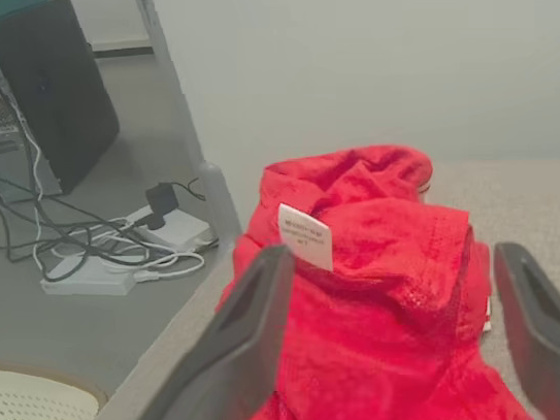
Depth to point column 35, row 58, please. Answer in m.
1.491 metres from the camera.
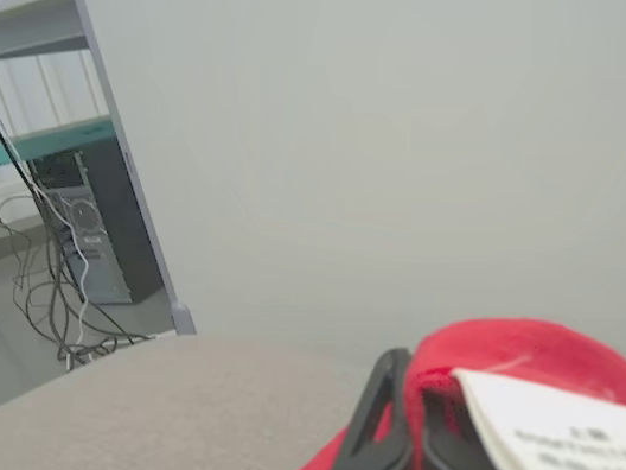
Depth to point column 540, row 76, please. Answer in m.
0.545 metres from the camera.
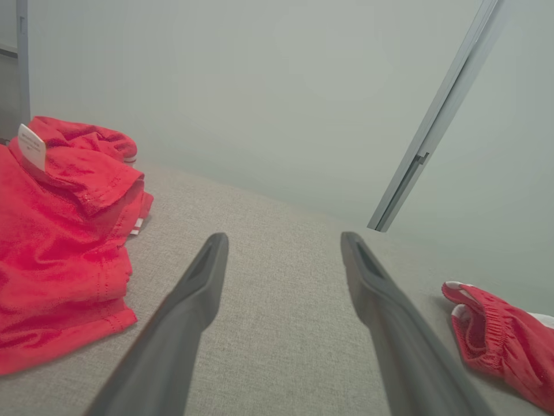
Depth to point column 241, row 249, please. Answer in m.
0.321 metres from the camera.
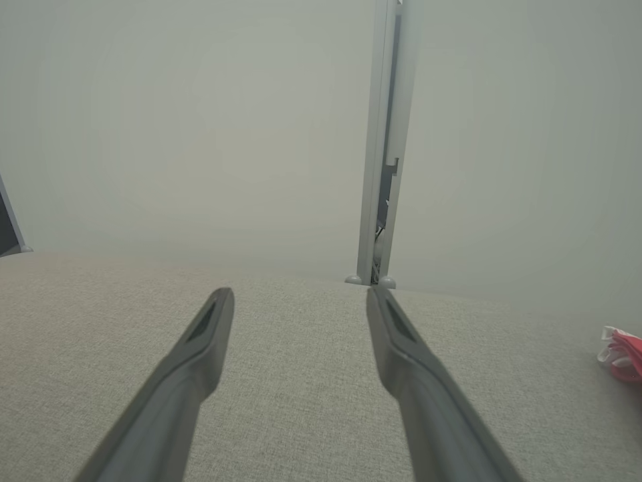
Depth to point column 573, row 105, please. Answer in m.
0.574 metres from the camera.
